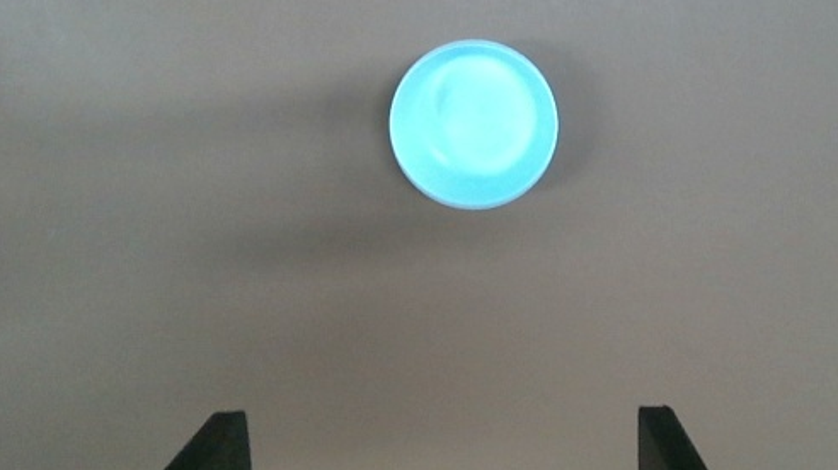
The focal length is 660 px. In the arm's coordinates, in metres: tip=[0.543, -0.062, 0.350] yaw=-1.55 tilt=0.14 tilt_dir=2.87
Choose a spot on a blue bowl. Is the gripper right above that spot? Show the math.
Blue bowl: at (472, 128)
Going straight down, the gripper lands at: (487, 142)
Error right in the picture: about -0.011 m
Error up in the picture: about 0.011 m
Picture right, in the arm's axes = (cos(yaw), sin(yaw)) = (cos(-1.55), sin(-1.55)) = (0.021, -1.000)
Picture up, in the arm's axes = (-sin(yaw), cos(yaw)) = (1.000, 0.021)
Move = error right * picture right + error up * picture up = -0.011 * (0.021, -1.000) + 0.011 * (1.000, 0.021) = (0.011, 0.011) m
Goal = tip + move = (0.543, -0.062) + (0.011, 0.011) = (0.554, -0.051) m
Length of the move = sqrt(0.011^2 + 0.011^2) = 0.016 m
Lined up (within 0.02 m)? 0.016 < 0.02, so yes
